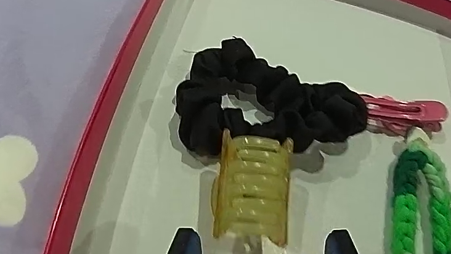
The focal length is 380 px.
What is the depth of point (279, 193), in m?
0.136
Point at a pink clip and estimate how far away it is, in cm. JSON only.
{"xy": [394, 118], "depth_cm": 18.6}
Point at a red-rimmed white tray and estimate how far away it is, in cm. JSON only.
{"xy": [322, 17], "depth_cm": 22.4}
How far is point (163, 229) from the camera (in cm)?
14.6
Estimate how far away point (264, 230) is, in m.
0.131
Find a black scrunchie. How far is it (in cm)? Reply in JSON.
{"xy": [308, 112], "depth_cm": 16.4}
